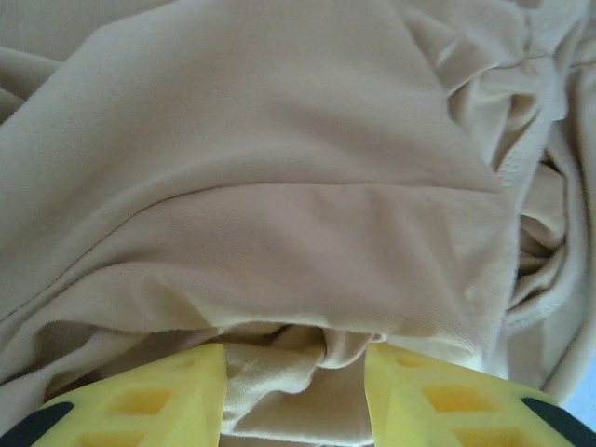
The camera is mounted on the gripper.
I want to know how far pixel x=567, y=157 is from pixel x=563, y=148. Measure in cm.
0.4 cm.
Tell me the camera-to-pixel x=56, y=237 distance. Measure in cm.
8.6 cm.
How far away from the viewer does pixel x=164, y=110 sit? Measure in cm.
9.2 cm.
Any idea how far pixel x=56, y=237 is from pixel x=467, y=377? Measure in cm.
9.5 cm.
